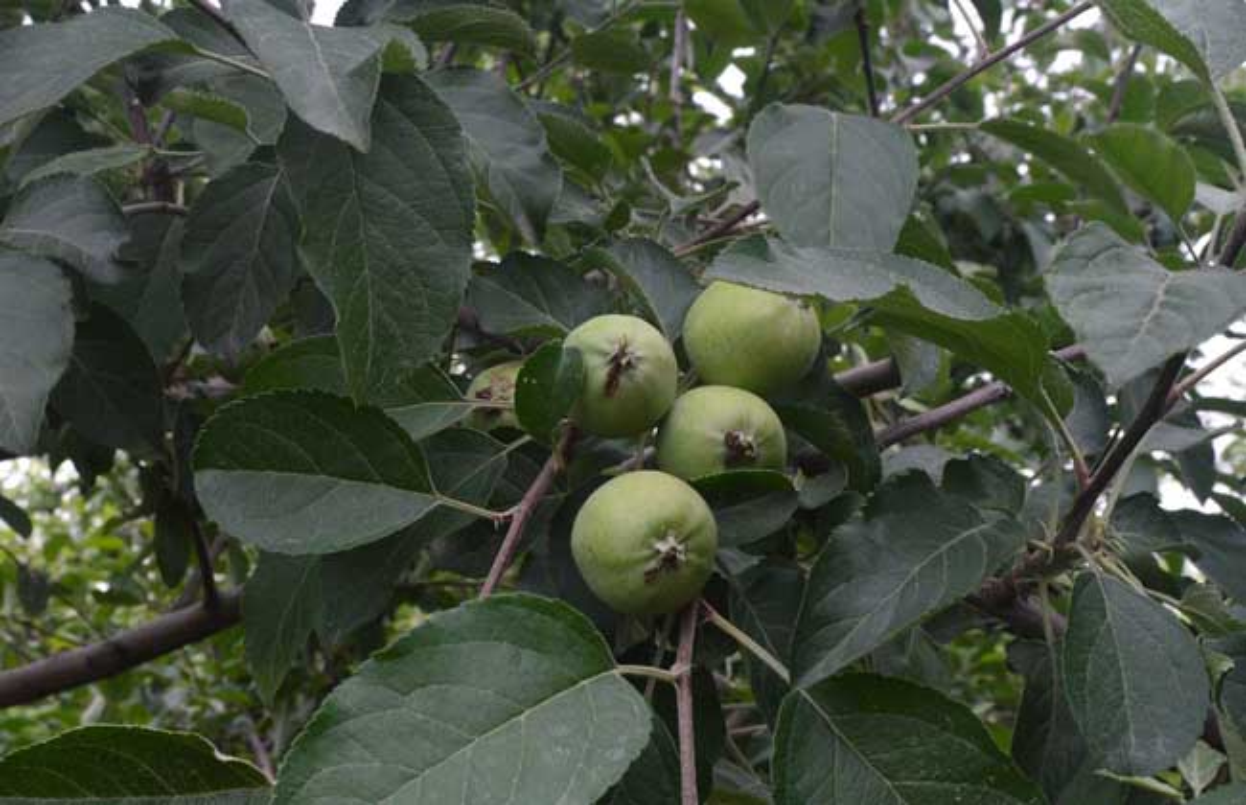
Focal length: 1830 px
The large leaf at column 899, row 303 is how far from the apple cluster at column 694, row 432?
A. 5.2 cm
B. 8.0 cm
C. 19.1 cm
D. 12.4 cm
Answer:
B
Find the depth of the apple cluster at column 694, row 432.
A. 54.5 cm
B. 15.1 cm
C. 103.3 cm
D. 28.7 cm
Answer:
A
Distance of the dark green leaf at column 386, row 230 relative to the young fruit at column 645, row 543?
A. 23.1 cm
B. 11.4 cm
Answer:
B
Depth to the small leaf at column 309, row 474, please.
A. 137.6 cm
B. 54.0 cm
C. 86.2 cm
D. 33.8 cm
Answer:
B
